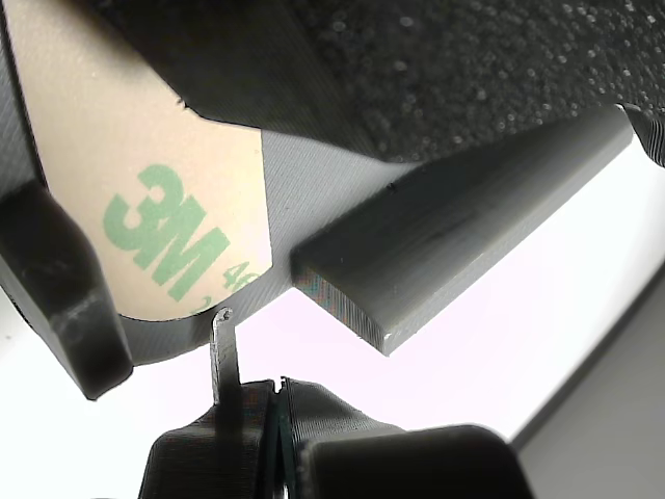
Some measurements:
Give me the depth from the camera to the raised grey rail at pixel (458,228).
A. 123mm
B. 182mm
A. 123mm
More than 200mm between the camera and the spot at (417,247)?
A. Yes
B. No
B. No
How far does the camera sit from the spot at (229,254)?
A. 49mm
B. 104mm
B. 104mm
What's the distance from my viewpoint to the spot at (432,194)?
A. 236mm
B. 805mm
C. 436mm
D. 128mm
D. 128mm
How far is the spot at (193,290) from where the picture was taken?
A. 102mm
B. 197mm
A. 102mm
